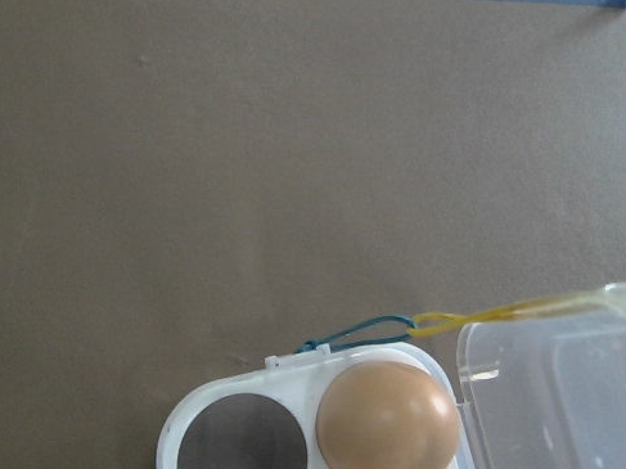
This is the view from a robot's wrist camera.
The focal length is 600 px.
### What distance is the spot at pixel (606, 243) from the camera at?
28.7 cm

### Distance from the spot at pixel (84, 368) to the spot at pixel (462, 249)?
16.2 cm

### Please tell me whether the spot at pixel (492, 171) or the spot at pixel (3, 420) is farther from the camera.
the spot at pixel (492, 171)

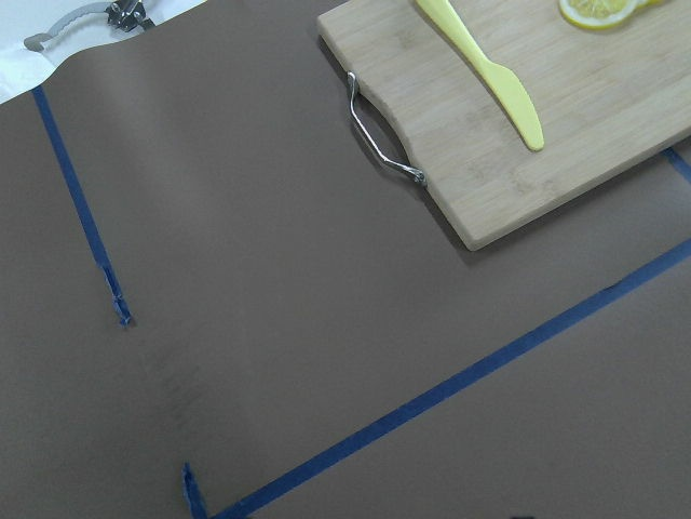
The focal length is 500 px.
### What distance is the spot at pixel (137, 36) from the camera at?
45.7 cm

### Distance from the spot at pixel (62, 373) to the spot at pixel (424, 406)?
25.2 cm

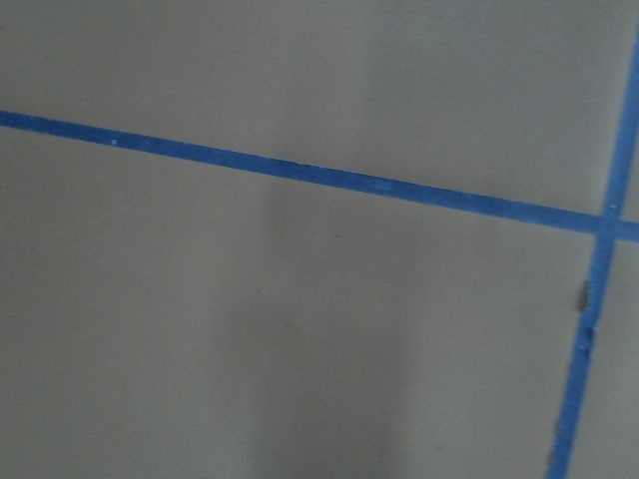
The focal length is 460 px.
### What distance is the spot at pixel (398, 216) from the camera at?
26.3 cm

### Distance from the spot at pixel (116, 291) to the spot at pixel (182, 391)?
7.5 cm

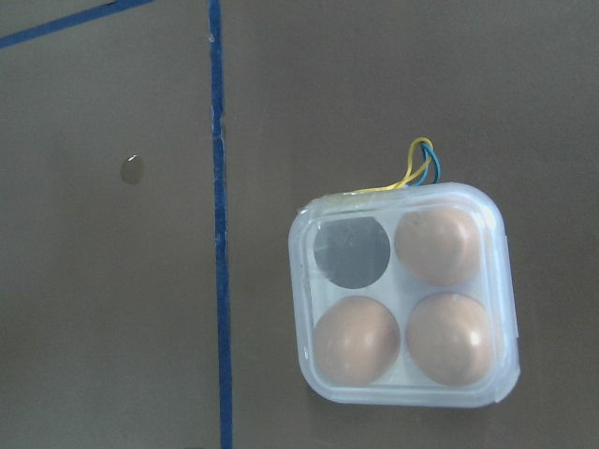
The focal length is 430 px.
### What distance is the spot at pixel (222, 324) from the camera at?
30.3 cm

### Distance from the spot at pixel (216, 53) to the spot at pixel (363, 425)?
26.7 cm

